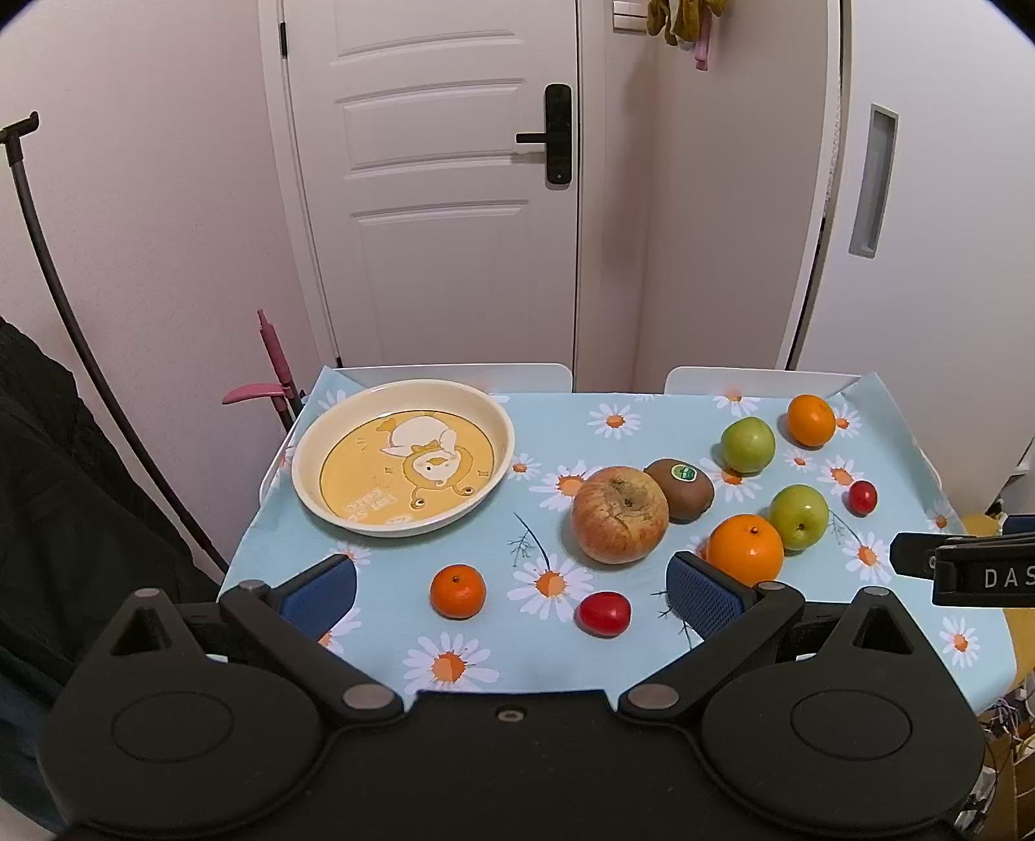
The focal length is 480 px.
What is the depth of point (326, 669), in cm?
6.6
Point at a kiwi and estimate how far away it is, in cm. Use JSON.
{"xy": [687, 489], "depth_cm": 36.8}
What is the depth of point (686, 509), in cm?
36.9
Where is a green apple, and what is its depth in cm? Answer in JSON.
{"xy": [799, 512], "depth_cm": 32.9}
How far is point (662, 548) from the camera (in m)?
0.37
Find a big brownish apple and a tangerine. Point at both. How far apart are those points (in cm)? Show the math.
Big brownish apple: pixel (620, 512), depth ≈ 32.2 cm
Tangerine: pixel (458, 588), depth ≈ 31.4 cm
Offset across the image ≈ 12.0 cm
Depth offset = 32.2 - 31.4 = 0.8 cm
Straight-line distance = √(offset across the image² + depth offset²) = √(12.0² + 0.8²) = 12.0 cm
